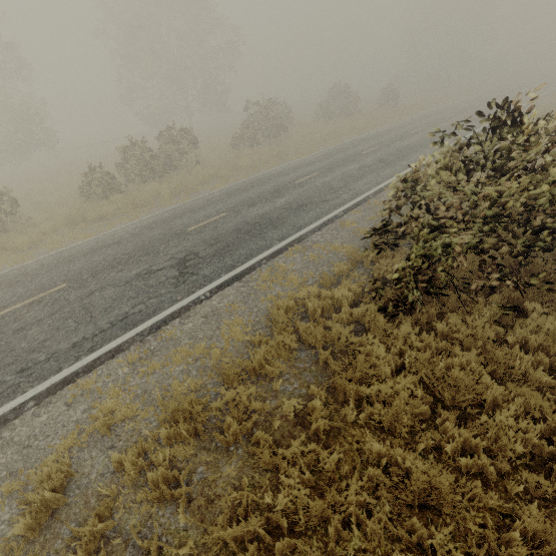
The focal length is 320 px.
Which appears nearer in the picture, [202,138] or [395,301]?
[395,301]

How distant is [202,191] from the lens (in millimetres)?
16745

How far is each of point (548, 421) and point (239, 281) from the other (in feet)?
20.5

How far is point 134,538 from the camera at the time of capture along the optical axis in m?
3.53

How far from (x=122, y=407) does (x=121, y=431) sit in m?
0.43

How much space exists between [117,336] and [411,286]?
18.9 ft

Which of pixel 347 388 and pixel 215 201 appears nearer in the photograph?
pixel 347 388

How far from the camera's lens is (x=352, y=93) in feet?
113

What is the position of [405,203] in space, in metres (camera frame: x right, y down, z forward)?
(2.59, -1.50, 6.67)

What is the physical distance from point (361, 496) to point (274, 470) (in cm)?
110

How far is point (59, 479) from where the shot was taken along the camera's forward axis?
394cm

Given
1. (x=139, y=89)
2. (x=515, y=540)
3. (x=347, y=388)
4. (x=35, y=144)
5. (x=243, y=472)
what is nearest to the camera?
(x=515, y=540)

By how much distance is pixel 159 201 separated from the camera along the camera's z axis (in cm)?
1597

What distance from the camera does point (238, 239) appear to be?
997 cm

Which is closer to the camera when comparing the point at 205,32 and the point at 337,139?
the point at 337,139

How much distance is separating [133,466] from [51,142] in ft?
110

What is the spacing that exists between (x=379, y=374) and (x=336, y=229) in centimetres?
610

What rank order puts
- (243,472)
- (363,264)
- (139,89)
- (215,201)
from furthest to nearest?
(139,89)
(215,201)
(363,264)
(243,472)

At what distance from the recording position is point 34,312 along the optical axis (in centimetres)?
765

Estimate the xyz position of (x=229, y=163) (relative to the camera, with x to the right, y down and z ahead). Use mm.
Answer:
(-3148, -7401, 21097)

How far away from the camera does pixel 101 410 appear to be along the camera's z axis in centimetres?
500
